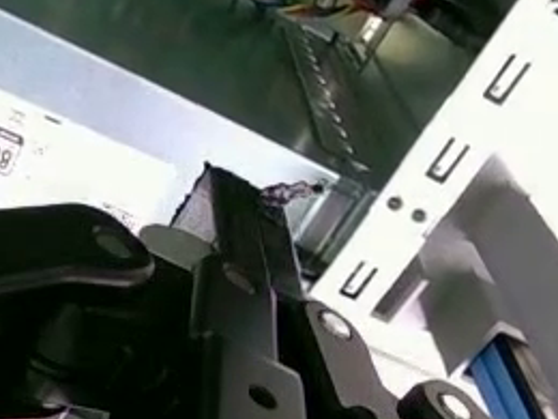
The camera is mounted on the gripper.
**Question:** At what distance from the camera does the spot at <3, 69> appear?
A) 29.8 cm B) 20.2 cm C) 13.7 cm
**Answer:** B

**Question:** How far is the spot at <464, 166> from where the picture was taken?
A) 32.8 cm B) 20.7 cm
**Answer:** B

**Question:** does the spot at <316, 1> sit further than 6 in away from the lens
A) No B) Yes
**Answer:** B

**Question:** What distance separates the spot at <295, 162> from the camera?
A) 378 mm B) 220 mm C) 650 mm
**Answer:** B

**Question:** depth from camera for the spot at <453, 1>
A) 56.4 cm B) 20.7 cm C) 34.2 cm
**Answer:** B

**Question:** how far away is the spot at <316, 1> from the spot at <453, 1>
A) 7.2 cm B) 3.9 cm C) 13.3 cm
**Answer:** C

